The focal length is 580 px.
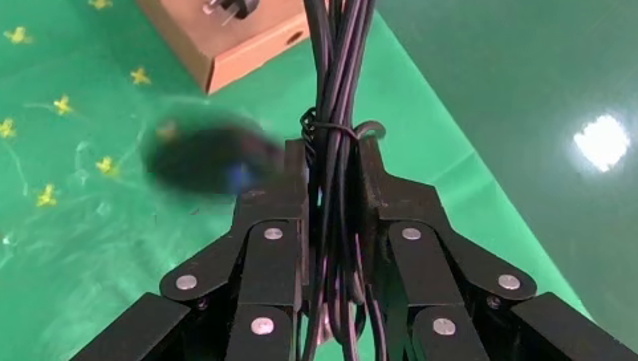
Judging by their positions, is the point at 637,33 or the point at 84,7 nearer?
the point at 84,7

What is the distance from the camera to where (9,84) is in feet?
1.398

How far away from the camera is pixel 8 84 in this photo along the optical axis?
16.78 inches

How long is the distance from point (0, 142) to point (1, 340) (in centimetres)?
13.9

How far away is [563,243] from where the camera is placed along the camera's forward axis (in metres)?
0.571

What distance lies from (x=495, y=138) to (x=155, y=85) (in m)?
0.331

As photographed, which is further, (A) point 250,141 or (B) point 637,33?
(B) point 637,33

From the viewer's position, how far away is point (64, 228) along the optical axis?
1.328 ft

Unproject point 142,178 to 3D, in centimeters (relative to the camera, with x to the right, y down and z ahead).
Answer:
(-13.4, -0.2, 43.5)

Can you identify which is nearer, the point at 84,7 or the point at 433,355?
the point at 433,355

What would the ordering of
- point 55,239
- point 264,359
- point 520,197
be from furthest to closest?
point 520,197, point 55,239, point 264,359

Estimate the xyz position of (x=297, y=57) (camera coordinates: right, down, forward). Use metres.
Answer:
(-0.020, -0.112, 0.523)

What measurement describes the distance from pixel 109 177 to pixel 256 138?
122mm

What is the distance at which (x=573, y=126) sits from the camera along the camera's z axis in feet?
2.107

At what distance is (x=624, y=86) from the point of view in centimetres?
70.6

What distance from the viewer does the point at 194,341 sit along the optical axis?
0.096m

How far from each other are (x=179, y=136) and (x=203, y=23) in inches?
3.58

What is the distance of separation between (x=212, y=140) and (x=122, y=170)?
0.076m

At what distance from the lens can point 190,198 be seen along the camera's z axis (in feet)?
1.455

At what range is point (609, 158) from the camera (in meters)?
0.651

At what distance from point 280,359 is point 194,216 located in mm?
367

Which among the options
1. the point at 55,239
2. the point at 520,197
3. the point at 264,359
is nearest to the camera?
the point at 264,359

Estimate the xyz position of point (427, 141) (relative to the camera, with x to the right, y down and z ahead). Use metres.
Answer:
(0.098, -0.036, 0.530)
